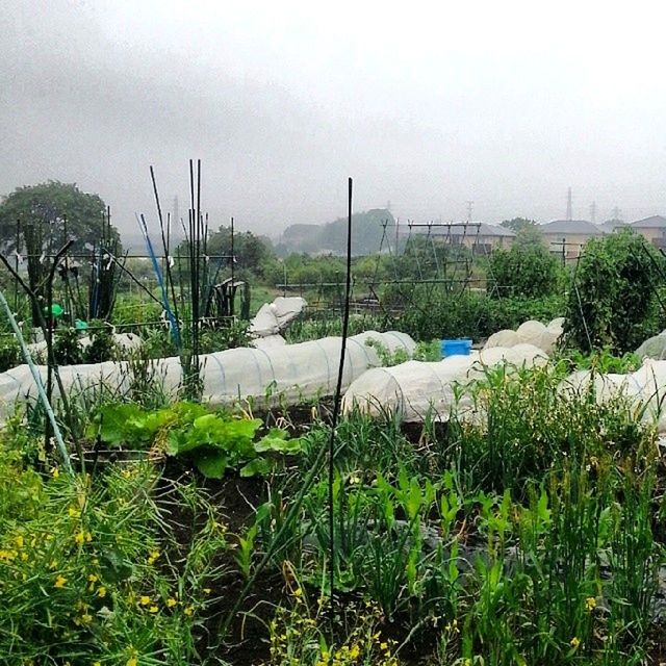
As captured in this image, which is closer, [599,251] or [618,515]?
[618,515]

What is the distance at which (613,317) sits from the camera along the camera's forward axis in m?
7.75

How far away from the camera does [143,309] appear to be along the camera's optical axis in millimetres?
8492

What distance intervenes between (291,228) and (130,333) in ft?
44.6

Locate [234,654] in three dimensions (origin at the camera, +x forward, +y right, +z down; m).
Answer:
(1.94, -0.23, 0.76)

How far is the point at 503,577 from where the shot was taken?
6.78 feet

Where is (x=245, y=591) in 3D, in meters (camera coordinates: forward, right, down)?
(1.76, -0.19, 0.55)

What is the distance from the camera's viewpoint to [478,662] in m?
1.83

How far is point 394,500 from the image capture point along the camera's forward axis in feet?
9.08

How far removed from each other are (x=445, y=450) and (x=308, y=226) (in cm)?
1763

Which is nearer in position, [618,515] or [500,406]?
[618,515]

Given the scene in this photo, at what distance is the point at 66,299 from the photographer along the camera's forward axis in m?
6.93

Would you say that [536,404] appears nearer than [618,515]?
No

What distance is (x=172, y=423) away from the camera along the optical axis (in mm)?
2939

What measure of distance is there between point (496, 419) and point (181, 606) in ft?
4.88

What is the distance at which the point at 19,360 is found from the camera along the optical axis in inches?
241

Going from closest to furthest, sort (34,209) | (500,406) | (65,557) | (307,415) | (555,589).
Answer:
(65,557), (555,589), (500,406), (307,415), (34,209)

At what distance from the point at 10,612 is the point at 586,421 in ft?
6.86

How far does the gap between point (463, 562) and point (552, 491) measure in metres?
0.62

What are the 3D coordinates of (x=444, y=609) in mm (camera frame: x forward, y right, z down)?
(2051, 279, 690)

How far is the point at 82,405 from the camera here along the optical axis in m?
3.70

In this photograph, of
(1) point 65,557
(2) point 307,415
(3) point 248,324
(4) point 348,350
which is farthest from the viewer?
(3) point 248,324

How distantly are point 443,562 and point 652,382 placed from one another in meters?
2.66
